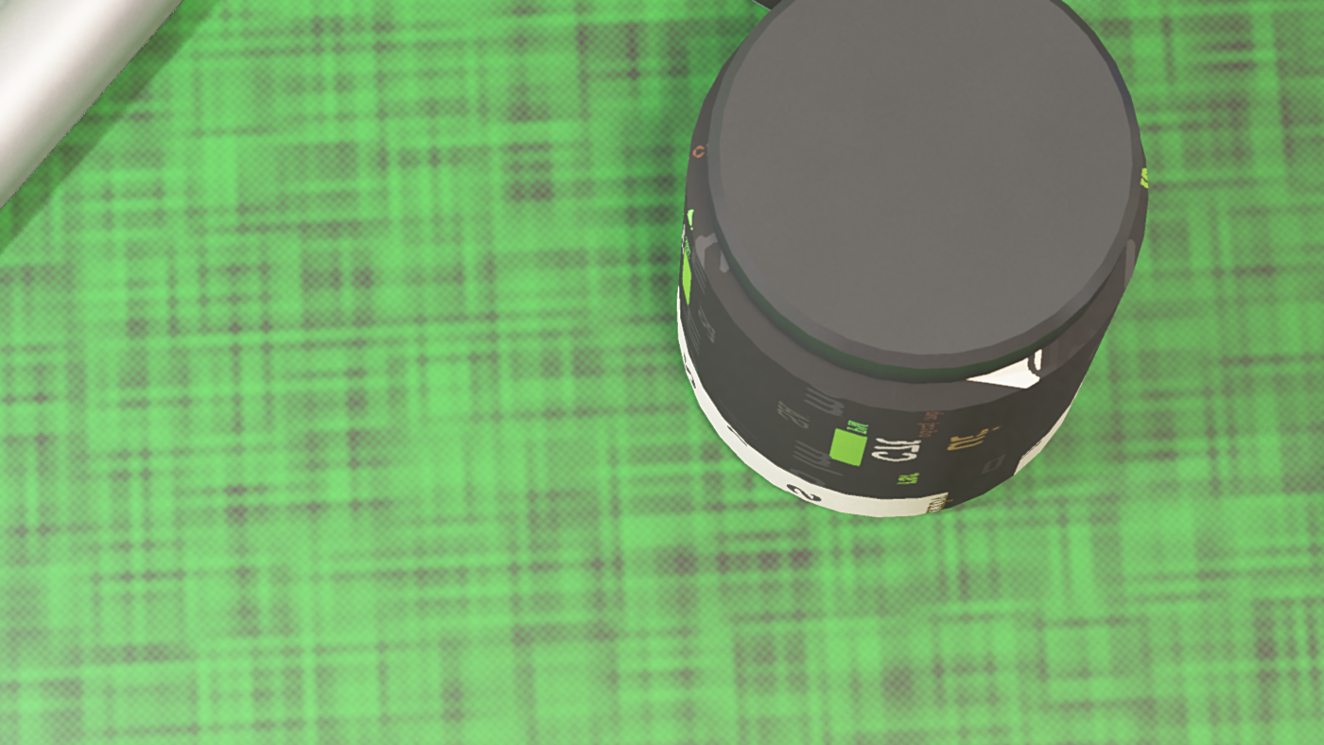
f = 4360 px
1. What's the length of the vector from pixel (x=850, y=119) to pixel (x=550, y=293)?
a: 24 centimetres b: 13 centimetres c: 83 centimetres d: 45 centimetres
b
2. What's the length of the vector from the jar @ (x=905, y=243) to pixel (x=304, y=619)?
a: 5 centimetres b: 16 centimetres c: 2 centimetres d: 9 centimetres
b
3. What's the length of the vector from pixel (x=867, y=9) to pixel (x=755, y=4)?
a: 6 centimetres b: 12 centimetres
b
